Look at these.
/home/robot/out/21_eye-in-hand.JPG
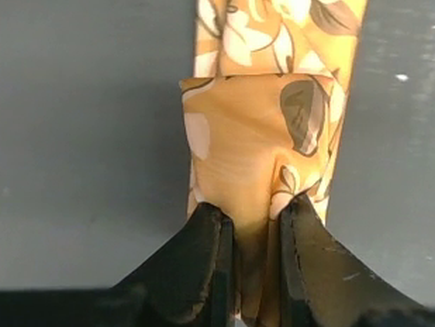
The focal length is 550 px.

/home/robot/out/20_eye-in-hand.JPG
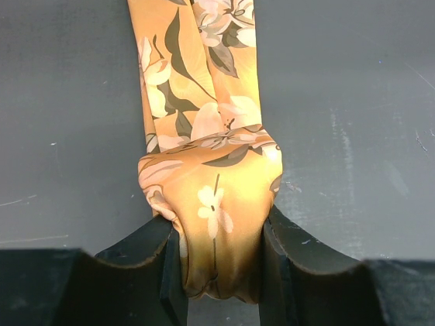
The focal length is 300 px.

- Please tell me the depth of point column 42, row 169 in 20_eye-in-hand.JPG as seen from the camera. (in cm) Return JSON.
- {"estimate_cm": 15.7}
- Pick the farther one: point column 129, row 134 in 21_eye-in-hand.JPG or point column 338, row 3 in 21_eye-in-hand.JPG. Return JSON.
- {"estimate": "point column 129, row 134 in 21_eye-in-hand.JPG"}
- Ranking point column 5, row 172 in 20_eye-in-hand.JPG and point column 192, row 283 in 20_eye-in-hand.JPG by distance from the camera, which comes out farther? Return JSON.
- {"estimate": "point column 5, row 172 in 20_eye-in-hand.JPG"}
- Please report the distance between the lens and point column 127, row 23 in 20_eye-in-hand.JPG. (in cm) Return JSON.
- {"estimate_cm": 16.7}
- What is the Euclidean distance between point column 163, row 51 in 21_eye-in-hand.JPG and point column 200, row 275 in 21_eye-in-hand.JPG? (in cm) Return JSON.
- {"estimate_cm": 7.7}
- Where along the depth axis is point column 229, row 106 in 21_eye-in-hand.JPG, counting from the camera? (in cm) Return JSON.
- {"estimate_cm": 12.8}
